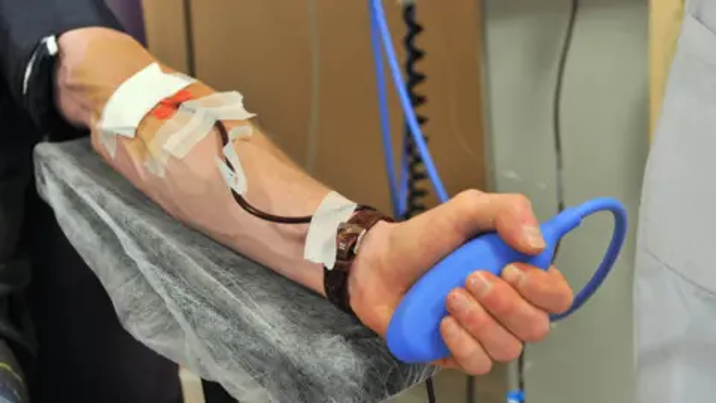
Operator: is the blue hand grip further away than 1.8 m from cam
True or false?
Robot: False
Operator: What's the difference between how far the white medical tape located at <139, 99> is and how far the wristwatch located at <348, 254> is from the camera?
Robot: 0.158 m
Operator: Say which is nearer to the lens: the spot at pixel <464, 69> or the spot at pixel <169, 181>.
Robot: The spot at pixel <169, 181>
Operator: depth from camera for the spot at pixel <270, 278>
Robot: 0.890 m
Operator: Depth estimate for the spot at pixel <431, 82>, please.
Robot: 1.250 m
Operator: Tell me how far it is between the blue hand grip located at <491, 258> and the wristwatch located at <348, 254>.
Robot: 0.131 m
